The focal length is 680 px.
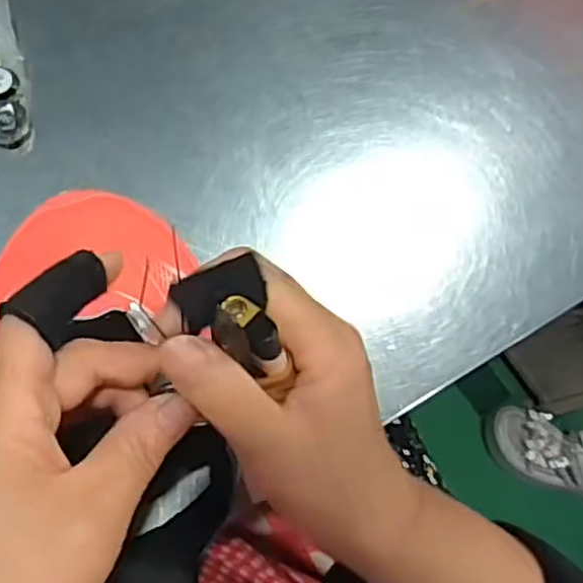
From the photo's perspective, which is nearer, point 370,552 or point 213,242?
point 370,552

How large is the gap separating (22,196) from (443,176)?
267 millimetres

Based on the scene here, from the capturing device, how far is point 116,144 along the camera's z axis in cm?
41.2

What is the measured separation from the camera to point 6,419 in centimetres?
20.9

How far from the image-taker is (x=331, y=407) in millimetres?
256

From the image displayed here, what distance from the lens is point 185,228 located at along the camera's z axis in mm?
404

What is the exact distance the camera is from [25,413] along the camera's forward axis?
21.3 cm

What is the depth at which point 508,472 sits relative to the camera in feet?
3.934

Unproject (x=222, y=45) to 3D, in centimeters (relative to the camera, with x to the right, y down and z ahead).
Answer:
(-4.7, -16.8, 44.8)

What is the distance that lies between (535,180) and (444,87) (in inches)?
3.37

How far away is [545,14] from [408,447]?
1.059ft

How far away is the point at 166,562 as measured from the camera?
0.295m

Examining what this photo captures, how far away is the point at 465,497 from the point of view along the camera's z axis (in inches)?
48.33

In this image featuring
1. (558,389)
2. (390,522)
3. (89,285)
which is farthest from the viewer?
(558,389)

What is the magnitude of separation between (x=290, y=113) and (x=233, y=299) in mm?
235

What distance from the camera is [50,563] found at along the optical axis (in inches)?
8.06

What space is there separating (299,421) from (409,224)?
21.9 centimetres

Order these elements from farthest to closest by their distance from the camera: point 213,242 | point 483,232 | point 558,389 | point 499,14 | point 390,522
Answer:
point 558,389, point 499,14, point 483,232, point 213,242, point 390,522

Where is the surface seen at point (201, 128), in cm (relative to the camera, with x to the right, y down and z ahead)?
(-5.9, -10.6, 42.7)

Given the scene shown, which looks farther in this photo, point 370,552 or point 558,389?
point 558,389

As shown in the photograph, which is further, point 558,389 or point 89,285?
point 558,389

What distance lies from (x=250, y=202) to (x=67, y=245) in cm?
11.7

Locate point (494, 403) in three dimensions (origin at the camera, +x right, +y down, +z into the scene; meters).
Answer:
(0.329, 0.180, 1.243)
